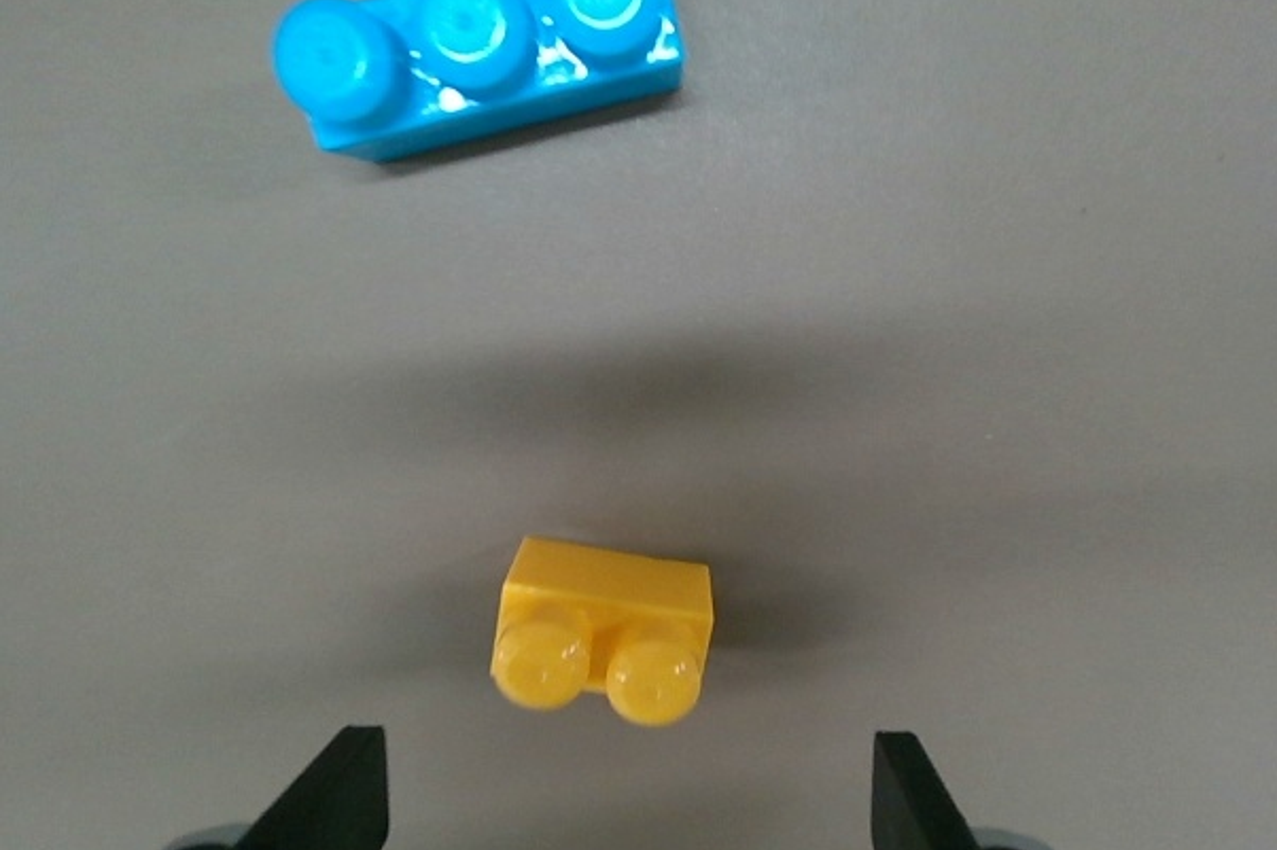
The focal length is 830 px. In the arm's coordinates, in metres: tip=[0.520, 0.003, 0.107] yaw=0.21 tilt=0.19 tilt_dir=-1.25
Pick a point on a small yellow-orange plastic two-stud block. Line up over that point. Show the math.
Small yellow-orange plastic two-stud block: pixel (597, 620)
Spot straight below the gripper: (646, 532)
Error right in the picture ~ -0.015 m
Error up in the picture ~ -0.011 m
Picture right, in the arm's axes = (cos(yaw), sin(yaw)) = (cos(0.21), sin(0.21)) = (0.978, 0.208)
Picture up, in the arm's axes = (-sin(yaw), cos(yaw)) = (-0.208, 0.978)
Move = error right * picture right + error up * picture up = -0.015 * (0.978, 0.208) + (-0.011) * (-0.208, 0.978) = (-0.012, -0.014) m
New position = tip + move = (0.520, 0.003) + (-0.012, -0.014) = (0.508, -0.011) m
Distance to move = sqrt((-0.012)**2 + (-0.014)**2) = 0.018 m
Lined up to begin with (within 0.02 m)? 0.018 < 0.02, so yes
